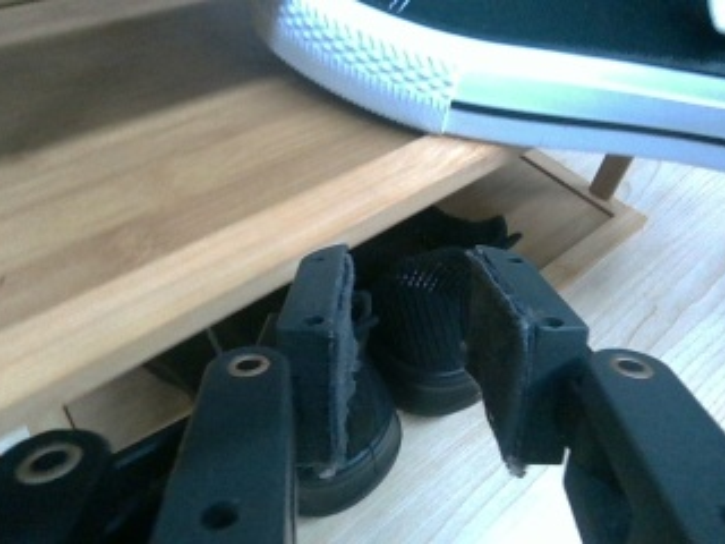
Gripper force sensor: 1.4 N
Tell me the distance from the viewpoint to the spot at pixel (x=436, y=307). Give it in cm. No need to be exact. -> about 25 centimetres
What is the distance between the camera and the sneaker sole located at (x=565, y=80), in cm? No need to be exact. -> about 15 centimetres
Estimate how far from the lens the spot at pixel (x=424, y=522) is. Give it in cm. No need to be exact. -> about 26 centimetres
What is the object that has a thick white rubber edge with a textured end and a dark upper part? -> A sneaker.
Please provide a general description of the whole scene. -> A black gripper with two jaws is positioned in front of a wooden rack. A dark sneaker with a white sole rests on the upper shelf, while black shoes are visible beneath it. The surrounding floor is pale and has a wood-like grain.
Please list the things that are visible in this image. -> The image shows a dark sneaker with a white sole, other black shoes, a wooden rack, a pale wood-look floor and the two jaws of a black gripper.
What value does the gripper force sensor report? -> The gripper force sensor reports 1.4 N.
Estimate the distance that separates the sneaker sole located at (x=565, y=80) and the black shoes located at (x=429, y=329). Give it in cm. No need to be exact. -> about 14 centimetres
